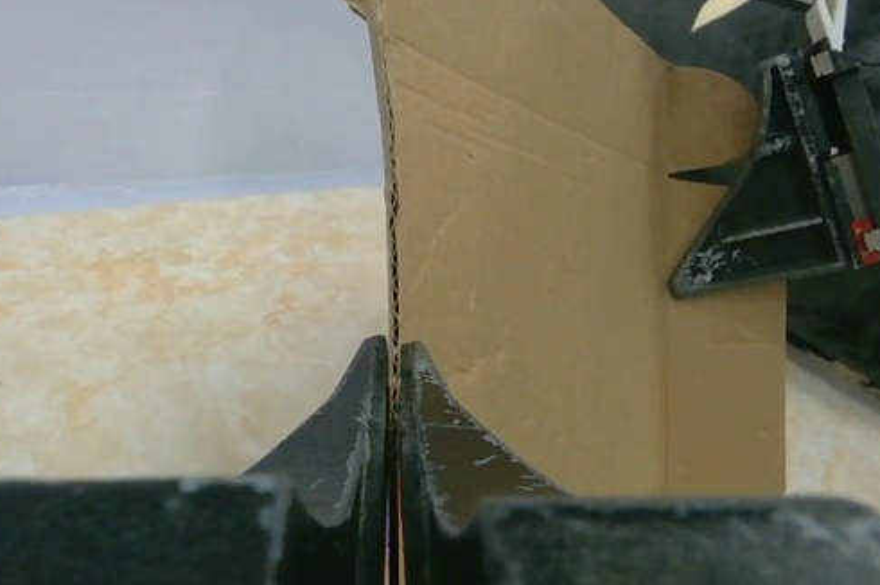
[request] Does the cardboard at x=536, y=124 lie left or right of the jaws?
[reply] right
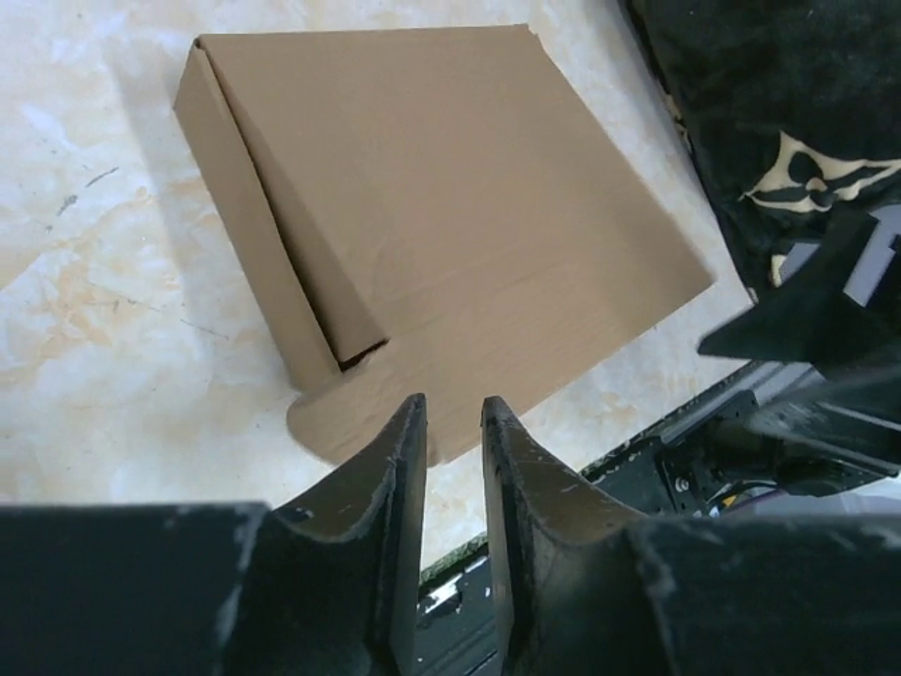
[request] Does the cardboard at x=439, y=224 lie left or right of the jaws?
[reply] left
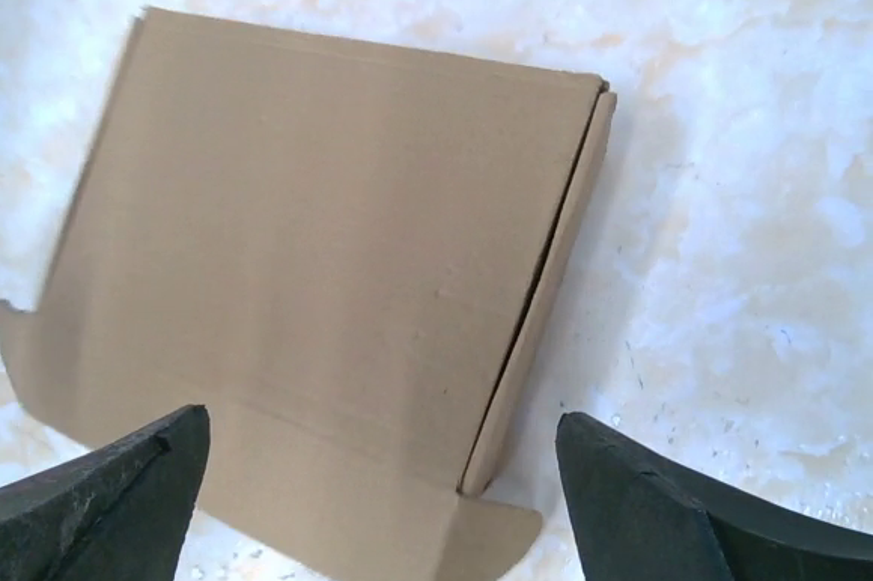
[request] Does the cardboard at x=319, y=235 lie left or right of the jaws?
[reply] left
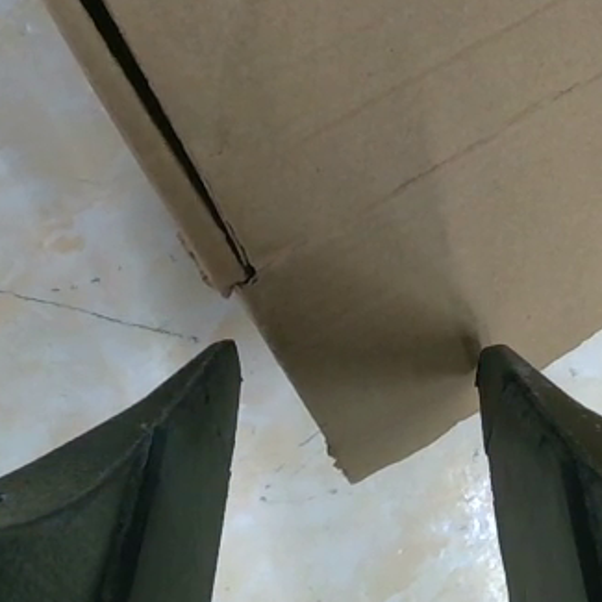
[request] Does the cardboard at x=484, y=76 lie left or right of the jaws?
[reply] right
